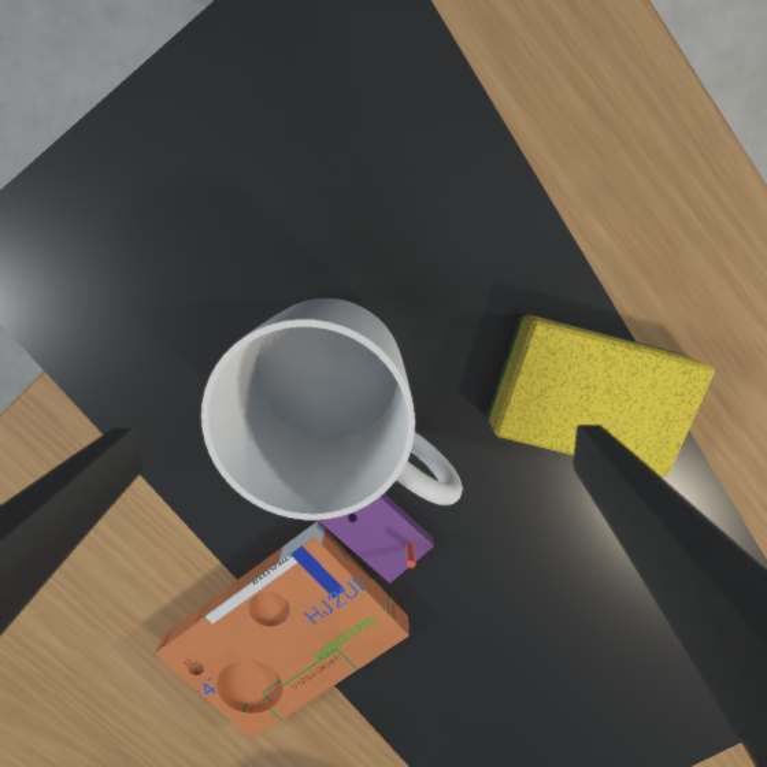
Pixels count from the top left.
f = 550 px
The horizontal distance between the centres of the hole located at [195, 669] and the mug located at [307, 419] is 0.204 m.
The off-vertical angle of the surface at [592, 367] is 90 degrees.
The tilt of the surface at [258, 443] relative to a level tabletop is 88 degrees.
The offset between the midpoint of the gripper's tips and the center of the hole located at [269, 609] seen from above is 0.180 m.
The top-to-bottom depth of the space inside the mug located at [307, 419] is 0.079 m.
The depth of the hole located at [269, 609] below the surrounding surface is 0.005 m.
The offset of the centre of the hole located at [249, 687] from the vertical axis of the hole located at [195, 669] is 0.035 m.
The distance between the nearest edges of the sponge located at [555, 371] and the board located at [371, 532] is 0.074 m.
